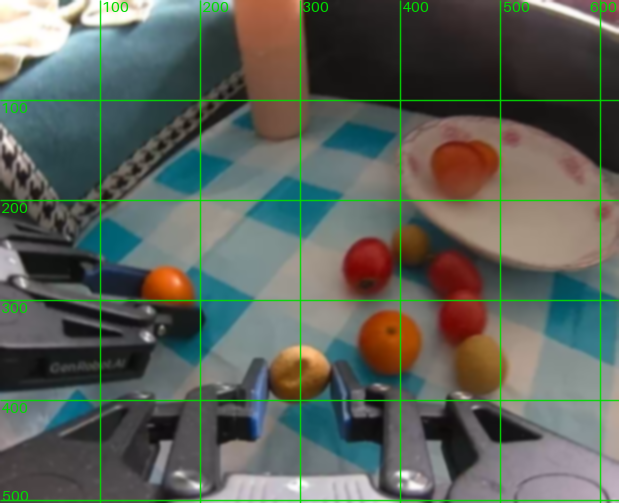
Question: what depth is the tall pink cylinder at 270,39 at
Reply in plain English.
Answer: Looks like 28.8 cm.

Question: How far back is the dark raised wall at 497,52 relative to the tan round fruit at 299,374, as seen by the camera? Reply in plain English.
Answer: 15.5 cm behind.

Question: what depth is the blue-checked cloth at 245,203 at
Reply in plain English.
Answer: Estimated at 29.7 cm.

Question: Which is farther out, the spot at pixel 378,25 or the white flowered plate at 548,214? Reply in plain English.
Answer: The spot at pixel 378,25 lies farther out.

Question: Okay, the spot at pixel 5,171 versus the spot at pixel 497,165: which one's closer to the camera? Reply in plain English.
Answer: It's the spot at pixel 5,171.

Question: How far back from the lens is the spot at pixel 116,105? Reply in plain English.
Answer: Its depth is about 27.1 cm.

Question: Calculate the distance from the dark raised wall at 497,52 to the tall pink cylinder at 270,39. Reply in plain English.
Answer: Roughly 20.7 cm.

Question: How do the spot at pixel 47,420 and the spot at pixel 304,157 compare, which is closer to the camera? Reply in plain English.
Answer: Should be the spot at pixel 47,420.

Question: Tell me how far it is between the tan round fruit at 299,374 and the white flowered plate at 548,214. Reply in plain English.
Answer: roughly 23.7 cm

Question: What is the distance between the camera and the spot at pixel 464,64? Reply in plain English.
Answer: I'd say 31.5 cm.

